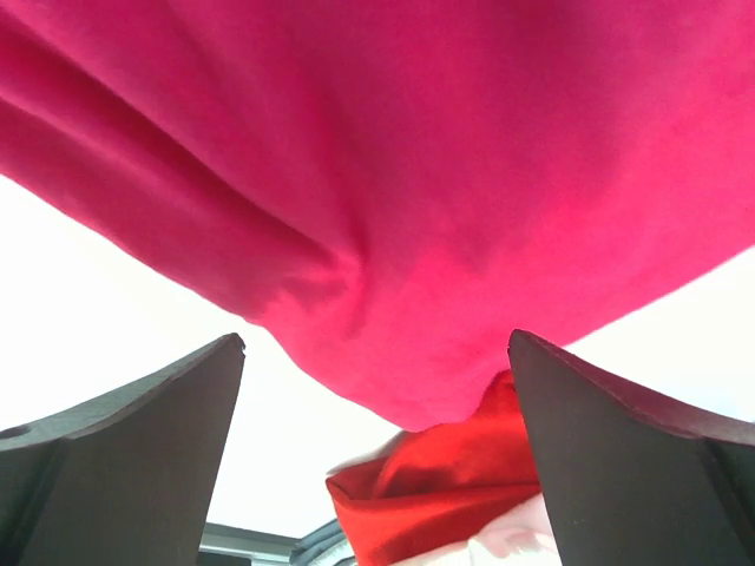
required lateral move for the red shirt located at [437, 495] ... right
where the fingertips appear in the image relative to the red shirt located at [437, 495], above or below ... above
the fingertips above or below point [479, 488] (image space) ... above
